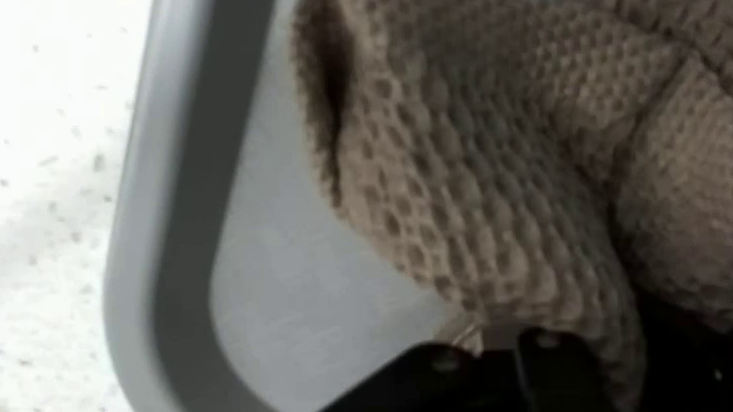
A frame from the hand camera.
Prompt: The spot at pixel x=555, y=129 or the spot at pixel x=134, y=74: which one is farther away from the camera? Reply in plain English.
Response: The spot at pixel x=134, y=74, it's more distant.

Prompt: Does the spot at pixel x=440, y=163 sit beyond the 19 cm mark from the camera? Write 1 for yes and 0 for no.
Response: 0

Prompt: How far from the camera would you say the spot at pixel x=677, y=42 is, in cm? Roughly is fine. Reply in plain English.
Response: 14 cm from the camera.

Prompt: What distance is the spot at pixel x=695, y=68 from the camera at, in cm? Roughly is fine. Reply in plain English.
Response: The camera is 14 cm from the spot at pixel x=695, y=68.

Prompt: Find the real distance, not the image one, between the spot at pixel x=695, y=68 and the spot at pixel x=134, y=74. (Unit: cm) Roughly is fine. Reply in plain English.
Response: Around 12 cm, point to point.

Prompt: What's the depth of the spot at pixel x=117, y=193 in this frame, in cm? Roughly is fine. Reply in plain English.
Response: Somewhere near 17 cm.

